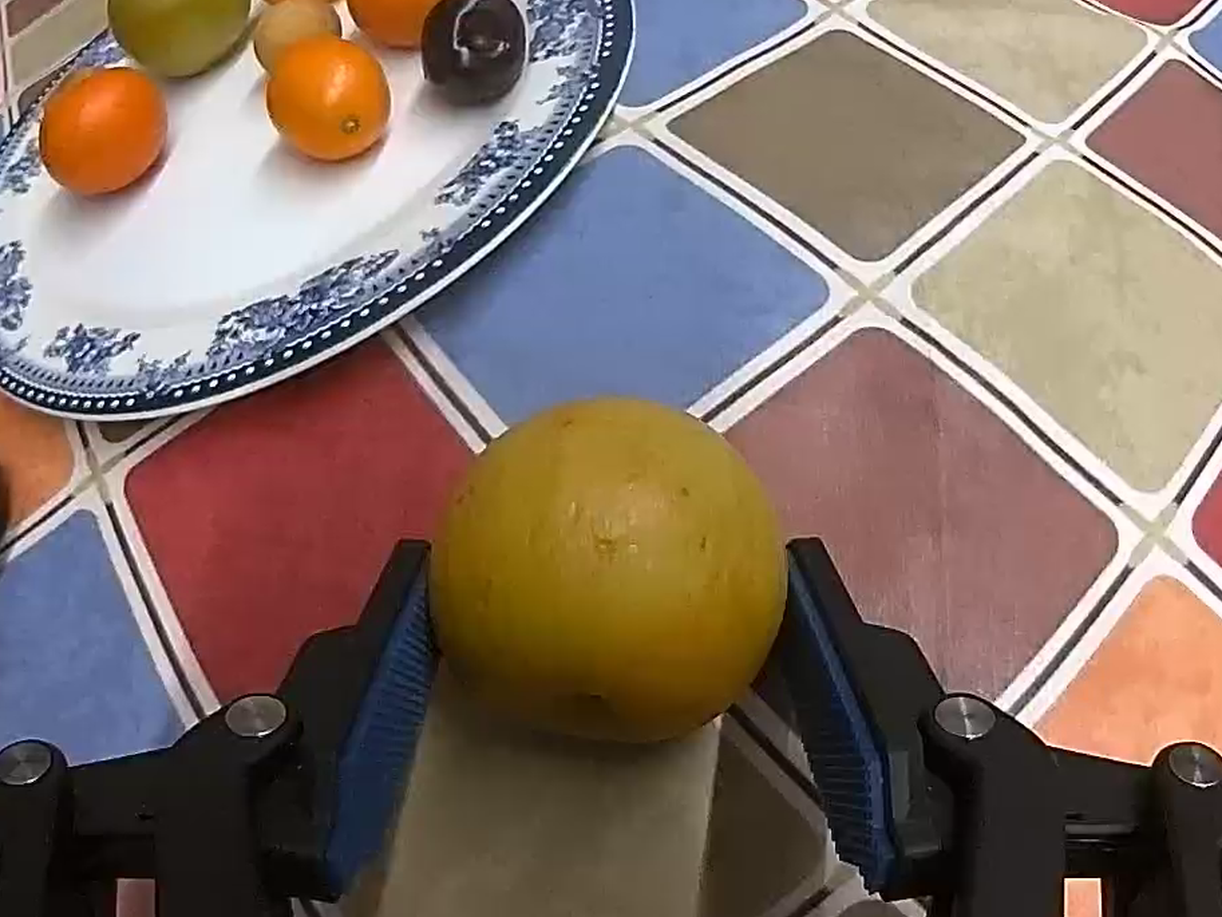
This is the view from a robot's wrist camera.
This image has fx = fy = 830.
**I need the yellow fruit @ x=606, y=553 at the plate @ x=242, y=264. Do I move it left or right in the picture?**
Left

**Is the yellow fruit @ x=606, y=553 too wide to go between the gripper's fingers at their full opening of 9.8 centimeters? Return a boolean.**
False

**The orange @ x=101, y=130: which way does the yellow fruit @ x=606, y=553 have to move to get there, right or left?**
Left

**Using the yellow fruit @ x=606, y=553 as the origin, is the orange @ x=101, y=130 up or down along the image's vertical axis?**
Up

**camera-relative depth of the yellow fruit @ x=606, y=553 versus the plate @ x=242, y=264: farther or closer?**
Closer

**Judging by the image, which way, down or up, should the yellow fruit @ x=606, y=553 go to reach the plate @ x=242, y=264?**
Up

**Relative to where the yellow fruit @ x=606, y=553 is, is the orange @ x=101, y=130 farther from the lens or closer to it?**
Farther

